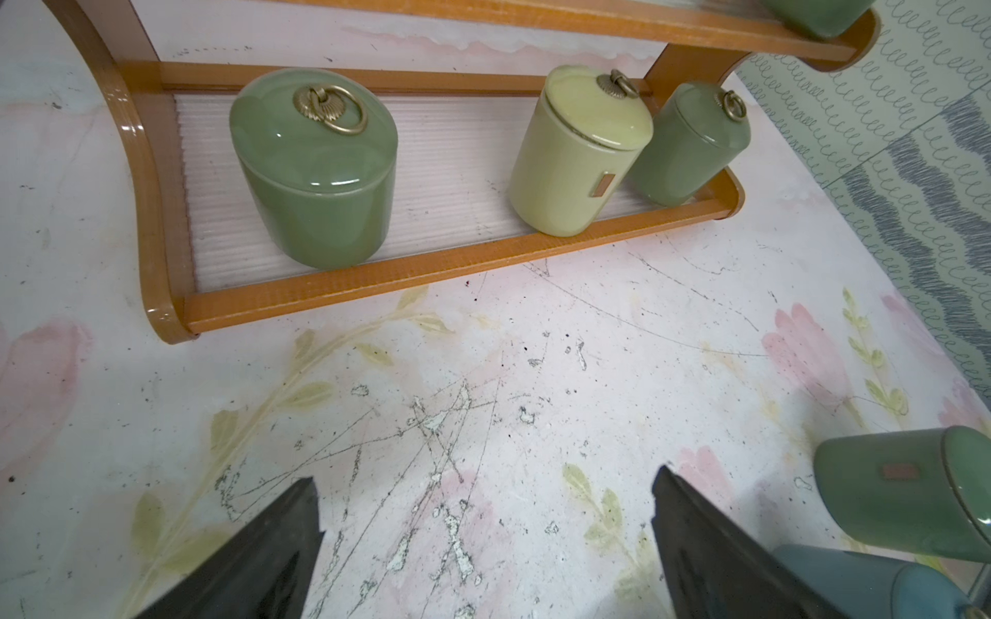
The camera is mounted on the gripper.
Q1. Poking the sage green canister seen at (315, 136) so it moves toward the image's vertical centre line: left or right side?
A1. left

Q2. Using clock directions with 12 straight ahead, is the sage green canister nearer 9 o'clock or 3 o'clock for someone in front of the camera facing it?
A2. 3 o'clock

